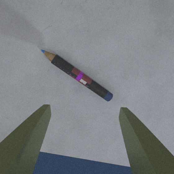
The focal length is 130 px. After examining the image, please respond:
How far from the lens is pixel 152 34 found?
216 mm

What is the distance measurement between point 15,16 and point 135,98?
0.239 m

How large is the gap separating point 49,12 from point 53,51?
0.055 m

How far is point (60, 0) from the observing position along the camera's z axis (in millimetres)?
189

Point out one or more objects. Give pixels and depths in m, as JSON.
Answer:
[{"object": "marker", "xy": [78, 76], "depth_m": 0.204}]

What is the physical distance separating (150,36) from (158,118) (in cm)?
16.1

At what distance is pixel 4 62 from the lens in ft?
0.663

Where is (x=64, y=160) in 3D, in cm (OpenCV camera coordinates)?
(-20.9, 68.4, 118.9)

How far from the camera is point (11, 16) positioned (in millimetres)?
187

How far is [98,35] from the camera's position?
20.7cm

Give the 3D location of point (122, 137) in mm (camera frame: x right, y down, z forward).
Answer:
(73, 103, 264)

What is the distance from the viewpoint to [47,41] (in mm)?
201

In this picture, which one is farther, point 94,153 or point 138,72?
point 94,153

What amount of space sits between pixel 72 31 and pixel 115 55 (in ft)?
0.265

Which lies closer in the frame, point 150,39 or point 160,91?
point 150,39

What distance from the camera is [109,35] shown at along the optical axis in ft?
0.686

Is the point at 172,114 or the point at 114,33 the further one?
the point at 172,114

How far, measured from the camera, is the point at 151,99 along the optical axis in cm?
24.9
